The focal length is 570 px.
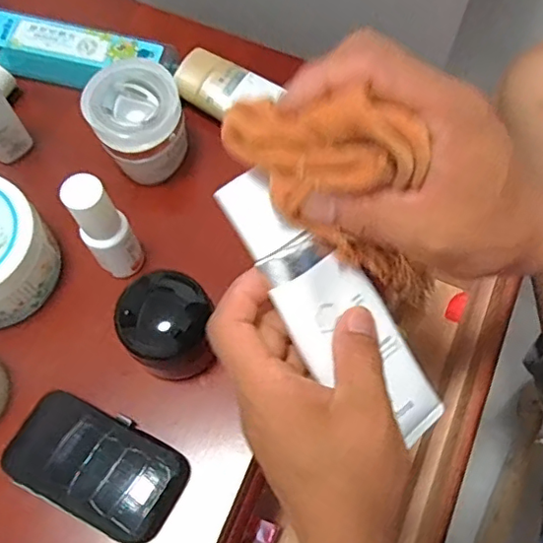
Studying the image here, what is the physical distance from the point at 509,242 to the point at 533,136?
285 millimetres

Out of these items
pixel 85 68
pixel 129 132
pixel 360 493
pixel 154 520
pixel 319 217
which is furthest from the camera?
pixel 85 68

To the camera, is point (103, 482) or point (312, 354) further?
point (103, 482)

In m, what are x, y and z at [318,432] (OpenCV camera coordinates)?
(0.021, 0.072, 0.247)

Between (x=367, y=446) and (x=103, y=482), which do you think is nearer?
(x=367, y=446)

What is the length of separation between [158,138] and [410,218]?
0.233 metres

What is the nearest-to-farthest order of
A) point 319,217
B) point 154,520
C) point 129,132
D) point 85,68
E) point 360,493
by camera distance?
point 360,493 < point 319,217 < point 154,520 < point 129,132 < point 85,68

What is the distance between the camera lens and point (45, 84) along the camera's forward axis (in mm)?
502

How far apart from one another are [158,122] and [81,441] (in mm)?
225

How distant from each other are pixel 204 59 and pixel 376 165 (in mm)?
287

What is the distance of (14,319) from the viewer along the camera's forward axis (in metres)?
0.406

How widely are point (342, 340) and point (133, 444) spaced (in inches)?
6.50

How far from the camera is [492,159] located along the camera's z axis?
0.248 metres

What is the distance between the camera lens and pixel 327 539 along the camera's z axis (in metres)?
0.241

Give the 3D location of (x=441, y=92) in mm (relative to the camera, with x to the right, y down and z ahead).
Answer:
(73, -76, 246)

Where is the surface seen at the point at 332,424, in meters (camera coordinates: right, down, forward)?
(0.028, 0.069, 0.250)

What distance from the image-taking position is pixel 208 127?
0.495m

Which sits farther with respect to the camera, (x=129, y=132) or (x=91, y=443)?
(x=129, y=132)

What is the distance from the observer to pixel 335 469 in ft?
0.791

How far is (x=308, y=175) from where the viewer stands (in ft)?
0.833

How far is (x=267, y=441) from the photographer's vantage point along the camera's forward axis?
10.11 inches

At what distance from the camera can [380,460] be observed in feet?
0.806

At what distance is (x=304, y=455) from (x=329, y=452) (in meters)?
0.011
